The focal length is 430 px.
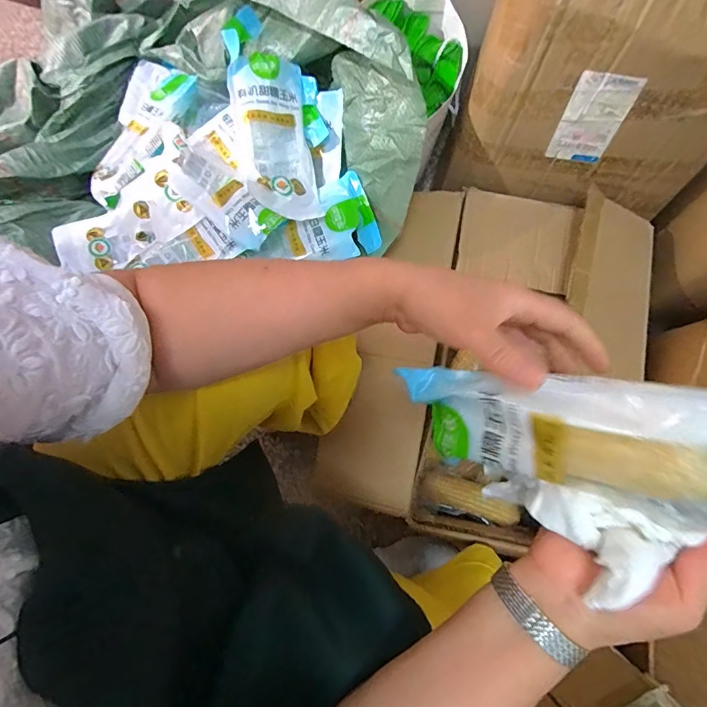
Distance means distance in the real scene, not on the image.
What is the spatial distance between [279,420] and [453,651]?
28.4 centimetres

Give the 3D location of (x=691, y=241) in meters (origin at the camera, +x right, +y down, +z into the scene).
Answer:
(0.548, -0.181, 0.701)

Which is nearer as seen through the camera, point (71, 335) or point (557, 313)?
point (71, 335)

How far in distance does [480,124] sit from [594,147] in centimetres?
16.5

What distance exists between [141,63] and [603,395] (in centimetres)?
96.0

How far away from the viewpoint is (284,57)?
67.9 centimetres

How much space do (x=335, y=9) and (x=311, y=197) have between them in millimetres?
238

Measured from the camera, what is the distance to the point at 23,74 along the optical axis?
32.16 inches

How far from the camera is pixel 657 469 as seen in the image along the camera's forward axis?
21.5 centimetres

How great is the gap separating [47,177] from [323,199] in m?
0.503

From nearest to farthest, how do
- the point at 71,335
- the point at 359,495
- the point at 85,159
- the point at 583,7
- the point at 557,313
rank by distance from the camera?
the point at 71,335 → the point at 557,313 → the point at 583,7 → the point at 359,495 → the point at 85,159

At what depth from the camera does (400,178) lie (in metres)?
0.615

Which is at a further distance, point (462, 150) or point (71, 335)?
point (462, 150)

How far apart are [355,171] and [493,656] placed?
0.638 m

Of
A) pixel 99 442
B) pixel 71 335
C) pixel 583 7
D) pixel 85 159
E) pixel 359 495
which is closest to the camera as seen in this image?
pixel 71 335

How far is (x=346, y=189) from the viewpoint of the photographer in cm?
69.5

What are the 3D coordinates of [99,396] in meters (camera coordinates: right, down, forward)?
(-0.163, 0.028, 0.278)

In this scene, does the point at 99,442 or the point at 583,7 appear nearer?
the point at 99,442

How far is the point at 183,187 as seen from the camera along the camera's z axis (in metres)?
0.675

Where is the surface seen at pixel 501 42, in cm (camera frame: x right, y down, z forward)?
(18.5, -38.8, 53.8)

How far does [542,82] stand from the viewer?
21.93 inches

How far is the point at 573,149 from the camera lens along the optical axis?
63.2 cm

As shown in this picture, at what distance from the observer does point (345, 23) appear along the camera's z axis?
549 millimetres
